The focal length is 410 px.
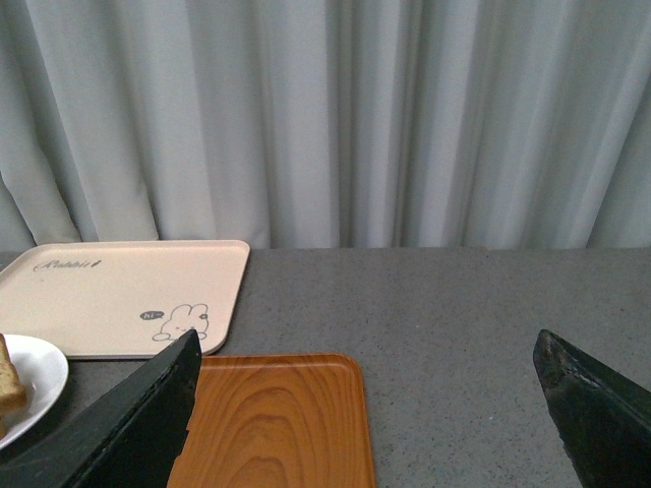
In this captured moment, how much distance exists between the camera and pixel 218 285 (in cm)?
61.2

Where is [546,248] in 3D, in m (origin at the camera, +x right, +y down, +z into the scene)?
(0.406, 0.000, 0.740)

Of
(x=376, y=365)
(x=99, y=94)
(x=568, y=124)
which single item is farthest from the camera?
(x=568, y=124)

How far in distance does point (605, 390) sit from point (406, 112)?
600mm

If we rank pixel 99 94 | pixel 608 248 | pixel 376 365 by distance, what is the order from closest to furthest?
pixel 376 365 < pixel 99 94 < pixel 608 248

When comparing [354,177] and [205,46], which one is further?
[354,177]

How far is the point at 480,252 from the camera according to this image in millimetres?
701

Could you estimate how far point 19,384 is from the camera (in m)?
0.396

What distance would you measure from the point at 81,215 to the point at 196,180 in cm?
22.2

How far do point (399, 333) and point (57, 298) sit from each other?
1.628 ft

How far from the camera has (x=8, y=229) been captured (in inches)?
26.71

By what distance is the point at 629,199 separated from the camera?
0.679m

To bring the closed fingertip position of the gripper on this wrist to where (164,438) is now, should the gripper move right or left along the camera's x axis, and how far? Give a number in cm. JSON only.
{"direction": "left", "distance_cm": 4.1}

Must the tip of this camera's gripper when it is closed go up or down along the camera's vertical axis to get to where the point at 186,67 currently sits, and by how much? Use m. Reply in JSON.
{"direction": "up", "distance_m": 0.270}

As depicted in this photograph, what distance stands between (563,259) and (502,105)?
27.6 centimetres

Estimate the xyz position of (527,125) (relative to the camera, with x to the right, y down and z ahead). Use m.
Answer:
(0.308, -0.189, 0.616)

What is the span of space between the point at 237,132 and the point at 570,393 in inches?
23.30

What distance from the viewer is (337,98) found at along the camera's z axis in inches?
23.56

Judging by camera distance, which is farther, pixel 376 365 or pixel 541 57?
pixel 541 57

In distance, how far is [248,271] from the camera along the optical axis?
0.657 m

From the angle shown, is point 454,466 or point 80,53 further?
point 80,53

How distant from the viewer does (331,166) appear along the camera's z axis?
2.109ft

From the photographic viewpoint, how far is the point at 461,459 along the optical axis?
1.217ft

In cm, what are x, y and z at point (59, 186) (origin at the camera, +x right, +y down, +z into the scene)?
(-44.0, -10.3, 66.2)

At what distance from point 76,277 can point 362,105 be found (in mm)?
525

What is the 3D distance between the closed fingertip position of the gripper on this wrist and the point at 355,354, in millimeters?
401

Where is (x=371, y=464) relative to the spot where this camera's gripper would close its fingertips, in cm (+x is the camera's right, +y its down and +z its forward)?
(3.3, 16.9, 25.8)
